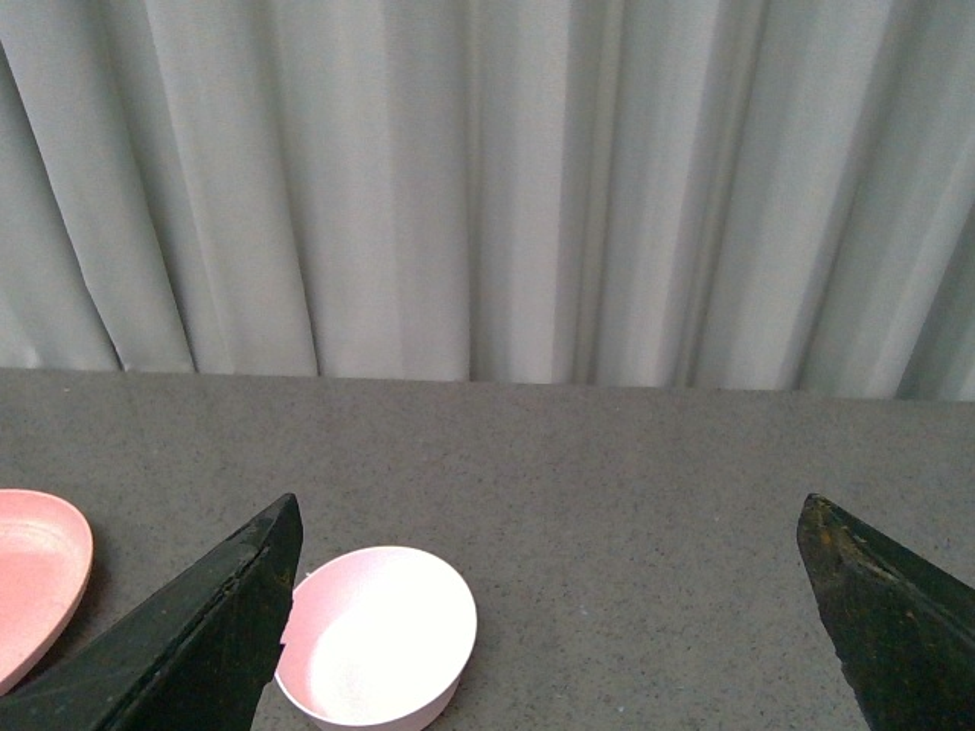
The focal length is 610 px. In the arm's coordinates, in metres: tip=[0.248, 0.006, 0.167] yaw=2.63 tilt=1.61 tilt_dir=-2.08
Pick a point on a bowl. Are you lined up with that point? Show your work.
Bowl: at (381, 631)
Spot straight below the gripper: below the picture
Gap right in the picture ≈ -0.086 m
Gap up in the picture ≈ 0.203 m
Picture right, in the arm's axes = (cos(yaw), sin(yaw)) = (cos(2.63), sin(2.63)) = (-0.872, 0.490)
Picture up, in the arm's axes = (-sin(yaw), cos(yaw)) = (-0.490, -0.872)
Move = gap right × picture right + gap up × picture up = -0.086 × (-0.872, 0.490) + 0.203 × (-0.490, -0.872) = (-0.024, -0.219) m
Target = tip + move = (0.248, 0.006) + (-0.024, -0.219) = (0.224, -0.213) m
Distance to move = √((-0.024)² + (-0.219)²) = 0.220 m
Lined up (within 0.02 m)? 0.220 ≥ 0.02, so no
